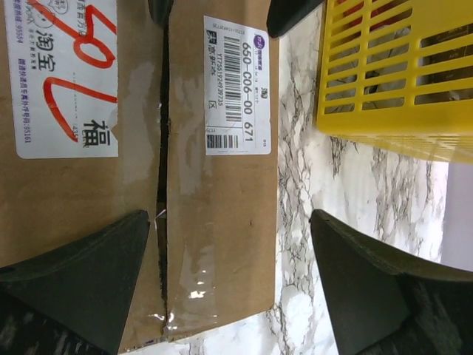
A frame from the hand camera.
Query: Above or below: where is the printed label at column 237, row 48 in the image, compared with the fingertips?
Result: Above
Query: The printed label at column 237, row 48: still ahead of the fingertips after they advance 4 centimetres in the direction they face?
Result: Yes
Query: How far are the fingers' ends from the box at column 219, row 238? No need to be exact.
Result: About 2 centimetres
